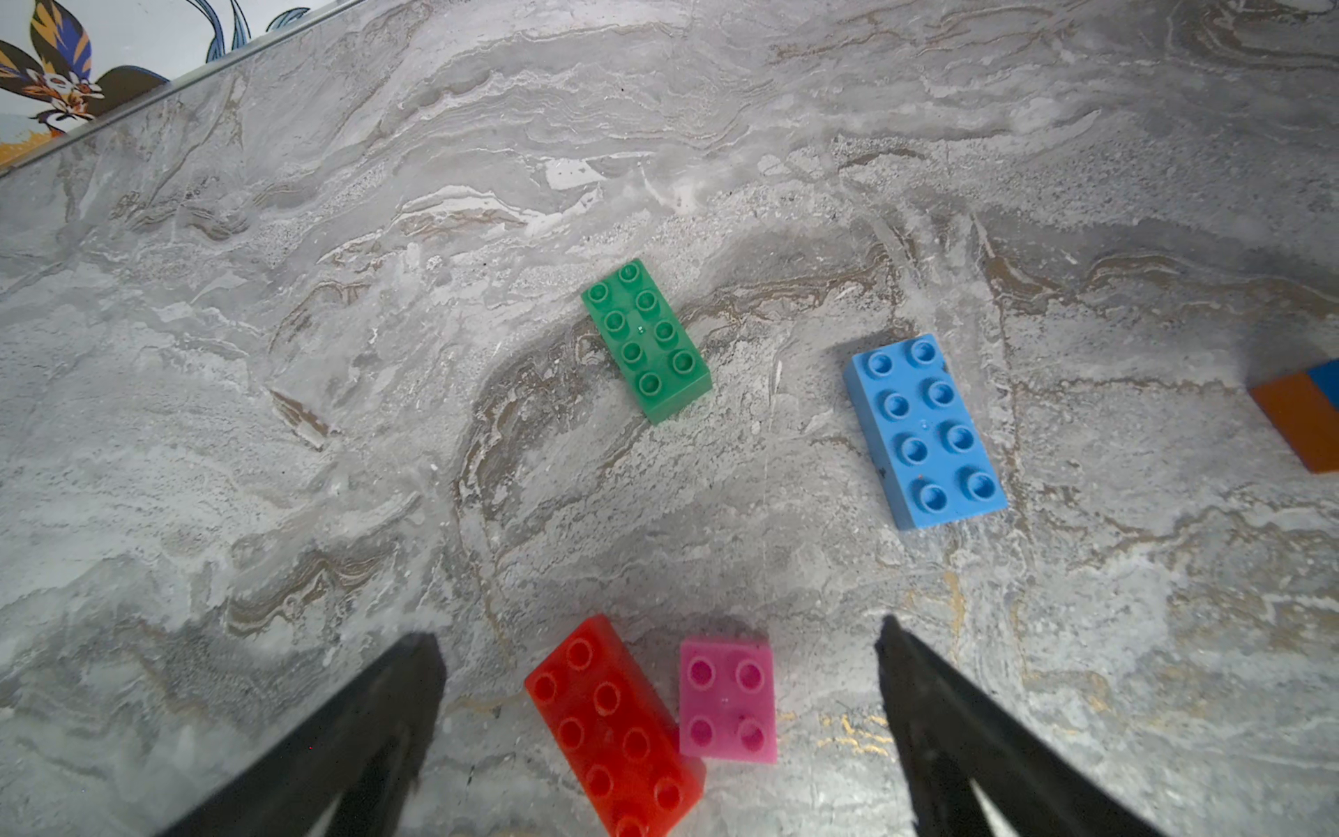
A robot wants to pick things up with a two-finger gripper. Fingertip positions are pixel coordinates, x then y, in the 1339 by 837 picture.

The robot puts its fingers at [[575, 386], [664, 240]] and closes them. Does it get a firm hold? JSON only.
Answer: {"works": true}

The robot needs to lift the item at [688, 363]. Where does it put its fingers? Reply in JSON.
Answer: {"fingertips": [[597, 377], [698, 314]]}

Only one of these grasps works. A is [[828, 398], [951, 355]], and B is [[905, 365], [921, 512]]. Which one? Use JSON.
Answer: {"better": "A", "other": "too_narrow"}

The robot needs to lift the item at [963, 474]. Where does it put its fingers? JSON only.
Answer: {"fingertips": [[842, 455], [984, 416]]}

